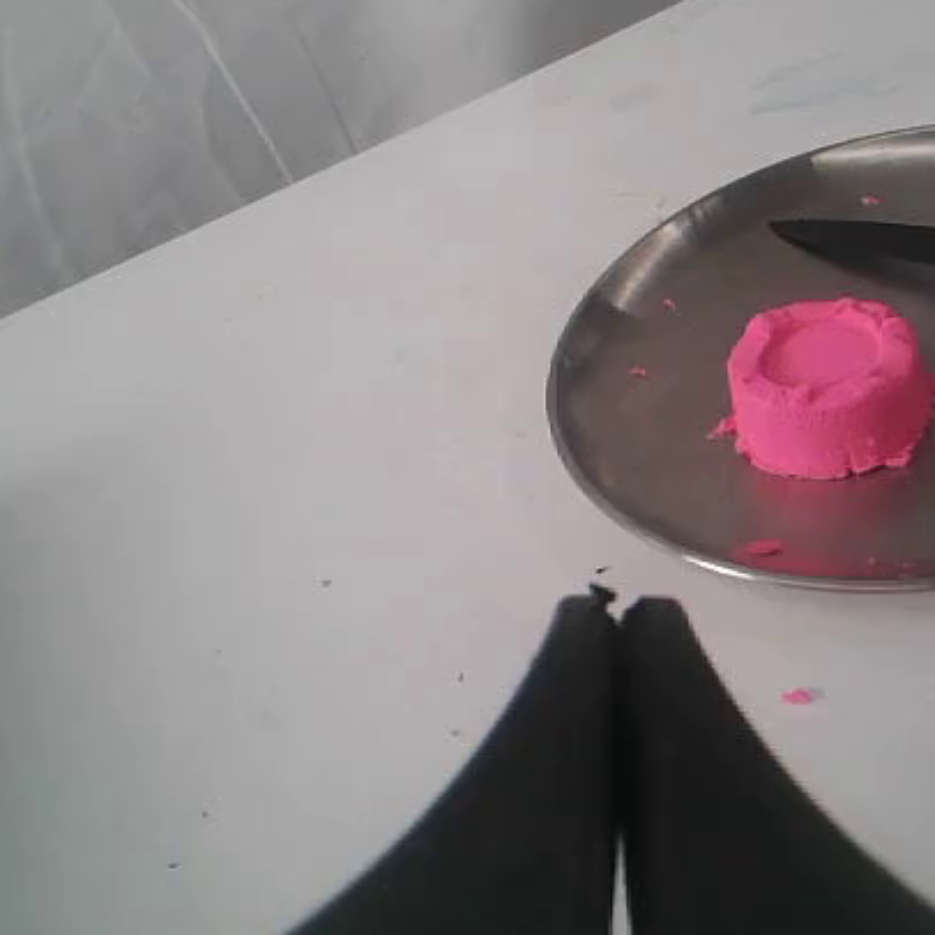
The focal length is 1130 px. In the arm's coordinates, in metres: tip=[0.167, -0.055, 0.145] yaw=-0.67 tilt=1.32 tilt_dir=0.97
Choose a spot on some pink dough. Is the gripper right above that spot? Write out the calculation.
Pink dough: at (834, 385)
Spot straight below the gripper: below the picture
Offset right in the picture ≈ 0.037 m
Offset up in the picture ≈ 0.205 m
Picture right, in the arm's axes = (cos(yaw), sin(yaw)) = (cos(-0.67), sin(-0.67)) = (0.784, -0.621)
Picture up, in the arm's axes = (-sin(yaw), cos(yaw)) = (0.621, 0.784)
Move = offset right · picture right + offset up · picture up = 0.037 · (0.784, -0.621) + 0.205 · (0.621, 0.784) = (0.156, 0.138) m
Target = tip + move = (0.167, -0.055) + (0.156, 0.138) = (0.323, 0.083) m
Length of the move = √(0.156² + 0.138²) = 0.208 m
Lined up (within 0.02 m)? 0.208 ≥ 0.02, so no
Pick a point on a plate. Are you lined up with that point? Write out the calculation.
Plate: at (632, 452)
Spot straight below the gripper: below the picture
Offset right in the picture ≈ -0.034 m
Offset up in the picture ≈ 0.227 m
Picture right, in the arm's axes = (cos(yaw), sin(yaw)) = (cos(-0.67), sin(-0.67)) = (0.784, -0.621)
Picture up, in the arm's axes = (-sin(yaw), cos(yaw)) = (0.621, 0.784)
Move = offset right · picture right + offset up · picture up = -0.034 · (0.784, -0.621) + 0.227 · (0.621, 0.784) = (0.114, 0.199) m
Target = tip + move = (0.167, -0.055) + (0.114, 0.199) = (0.281, 0.144) m
Length of the move = √(0.114² + 0.199²) = 0.229 m
Lined up (within 0.02 m)? 0.229 ≥ 0.02, so no
